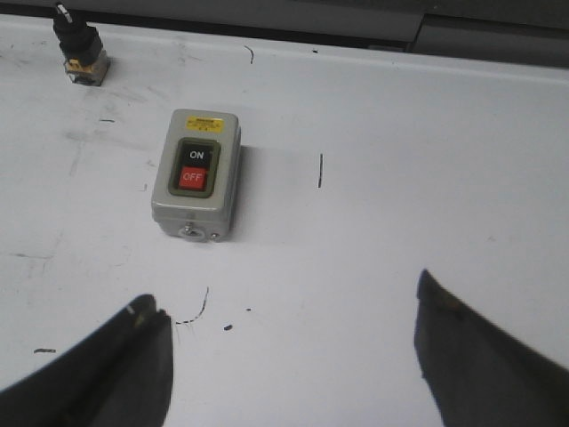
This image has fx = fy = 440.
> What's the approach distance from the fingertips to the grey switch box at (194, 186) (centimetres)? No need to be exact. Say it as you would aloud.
twenty-one centimetres
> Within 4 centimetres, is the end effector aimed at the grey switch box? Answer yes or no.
no
